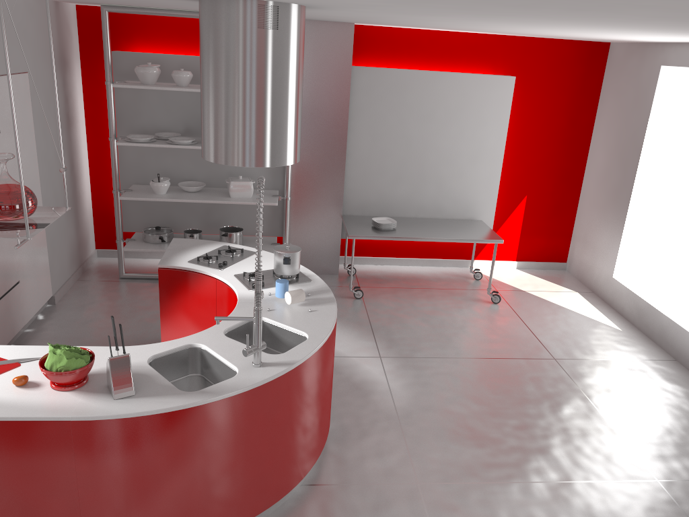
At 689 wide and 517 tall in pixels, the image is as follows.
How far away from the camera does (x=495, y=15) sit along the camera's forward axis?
3298 millimetres

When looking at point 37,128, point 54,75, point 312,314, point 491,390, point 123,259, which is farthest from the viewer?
point 123,259

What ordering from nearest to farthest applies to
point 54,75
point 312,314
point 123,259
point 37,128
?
1. point 54,75
2. point 312,314
3. point 37,128
4. point 123,259

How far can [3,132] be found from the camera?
4.37 metres

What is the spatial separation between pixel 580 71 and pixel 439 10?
12.7 ft

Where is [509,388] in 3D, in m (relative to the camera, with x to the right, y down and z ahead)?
(1.26, 1.00, 4.57)

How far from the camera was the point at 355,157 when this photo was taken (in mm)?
6247

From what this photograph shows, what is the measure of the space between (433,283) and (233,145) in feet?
11.4

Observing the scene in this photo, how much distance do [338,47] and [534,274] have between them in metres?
3.43

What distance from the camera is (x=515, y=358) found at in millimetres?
5032

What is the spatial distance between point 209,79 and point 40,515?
2.45 m

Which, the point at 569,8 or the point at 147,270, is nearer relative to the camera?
the point at 569,8

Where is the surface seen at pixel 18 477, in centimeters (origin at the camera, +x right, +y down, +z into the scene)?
(-139, 93, 254)

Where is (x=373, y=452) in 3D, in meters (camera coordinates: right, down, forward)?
(0.18, 1.22, 3.75)

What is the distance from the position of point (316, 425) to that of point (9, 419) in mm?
1554

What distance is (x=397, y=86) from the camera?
6.04 m

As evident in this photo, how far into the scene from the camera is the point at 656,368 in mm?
5022

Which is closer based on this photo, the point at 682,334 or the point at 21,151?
the point at 21,151

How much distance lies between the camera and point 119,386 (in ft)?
8.55

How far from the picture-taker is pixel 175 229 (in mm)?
6335

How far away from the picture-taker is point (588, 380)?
4768 millimetres

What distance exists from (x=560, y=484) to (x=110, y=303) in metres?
4.09

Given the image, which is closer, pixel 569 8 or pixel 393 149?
pixel 569 8
